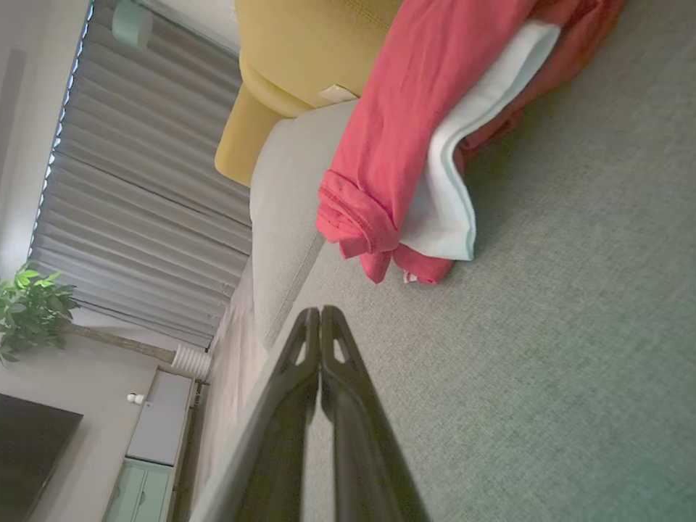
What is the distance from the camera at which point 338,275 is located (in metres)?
0.341

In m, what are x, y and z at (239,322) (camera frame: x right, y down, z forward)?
(-0.937, 0.535, 2.997)

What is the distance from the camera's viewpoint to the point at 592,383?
0.131m

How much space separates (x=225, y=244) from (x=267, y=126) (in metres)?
1.588

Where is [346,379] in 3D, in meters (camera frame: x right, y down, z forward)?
(0.000, 0.025, 0.074)

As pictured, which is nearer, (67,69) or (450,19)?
(450,19)

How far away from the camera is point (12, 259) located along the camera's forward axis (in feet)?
10.503

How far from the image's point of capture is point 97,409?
263.1cm

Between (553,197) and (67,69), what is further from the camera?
(67,69)

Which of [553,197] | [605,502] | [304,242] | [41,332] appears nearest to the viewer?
[605,502]

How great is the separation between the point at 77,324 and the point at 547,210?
4051mm

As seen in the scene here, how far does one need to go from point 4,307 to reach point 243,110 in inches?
102.09

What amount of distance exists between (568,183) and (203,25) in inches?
132.64

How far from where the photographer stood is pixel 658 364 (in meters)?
0.118

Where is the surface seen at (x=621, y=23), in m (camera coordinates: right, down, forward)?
(0.128, -0.111, 0.180)

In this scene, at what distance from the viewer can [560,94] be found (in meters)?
0.194

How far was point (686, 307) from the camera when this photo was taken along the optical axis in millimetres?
117

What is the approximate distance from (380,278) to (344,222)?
0.137 ft

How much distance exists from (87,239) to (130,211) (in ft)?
1.789

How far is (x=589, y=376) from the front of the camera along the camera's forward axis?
0.132 metres

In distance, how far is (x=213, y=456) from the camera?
2.049 meters

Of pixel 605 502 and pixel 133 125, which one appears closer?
pixel 605 502

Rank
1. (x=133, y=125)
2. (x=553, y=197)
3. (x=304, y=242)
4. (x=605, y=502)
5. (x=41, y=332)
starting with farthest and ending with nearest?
(x=133, y=125)
(x=41, y=332)
(x=304, y=242)
(x=553, y=197)
(x=605, y=502)
